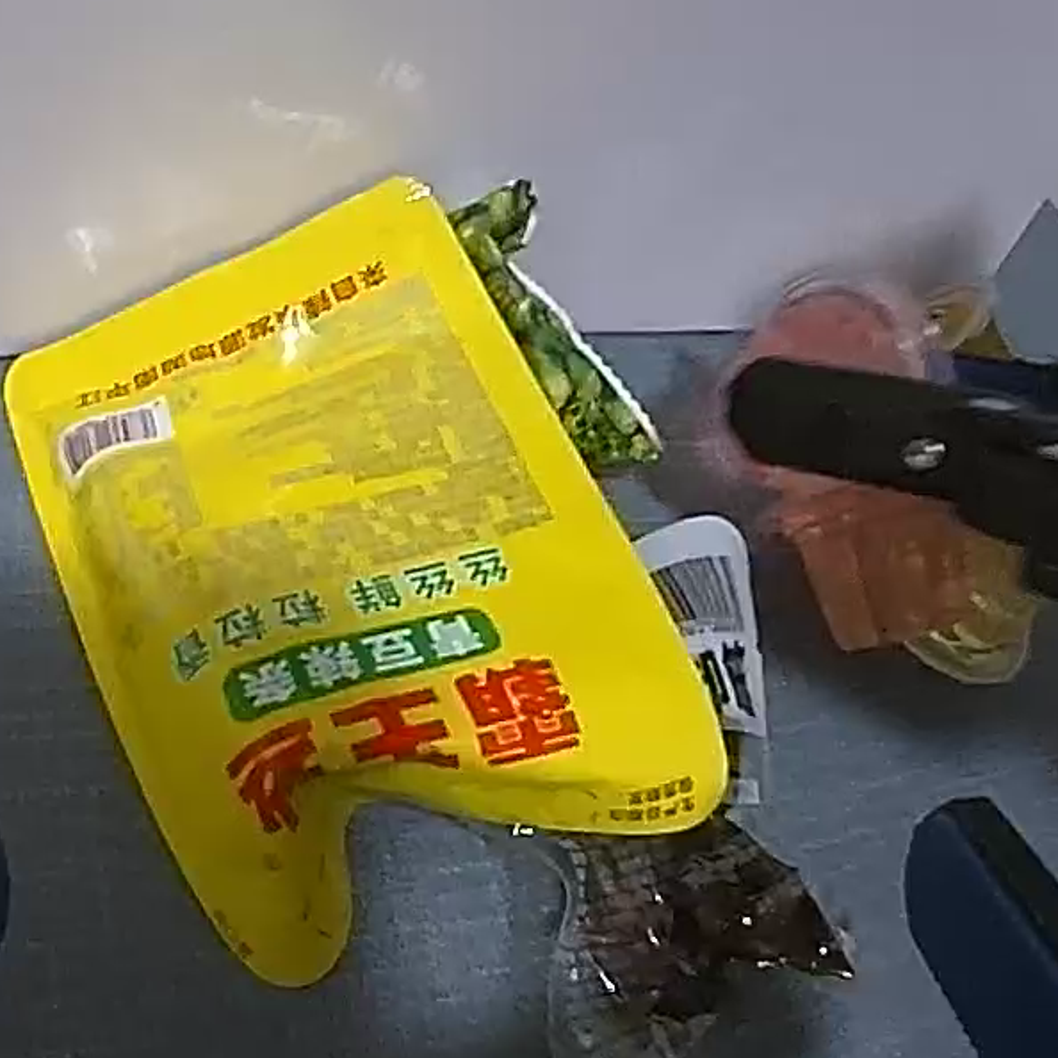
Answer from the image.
Any idea how wide the yellow snack bag located at column 344, row 577 is? [mm] Number only.
Answer: 84
When you look at this picture and think about how far things are from the camera, which would you say is nearer, the dark packet located at column 700, row 916 or the object located at column 398, row 79?
Answer: dark packet
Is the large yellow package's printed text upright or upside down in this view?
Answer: Upside down
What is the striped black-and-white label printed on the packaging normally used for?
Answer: Scanning to identify the product
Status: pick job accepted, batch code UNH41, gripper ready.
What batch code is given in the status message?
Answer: UNH41
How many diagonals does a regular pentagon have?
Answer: A regular pentagon has five diagonals.
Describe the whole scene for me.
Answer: A large yellow package with Chinese writing lies on a grey surface, partly covering a green packet and a dark, shiny packet. To the right are some blurry pink and orange items behind a black gripper part. The background at the top is pale and plain.
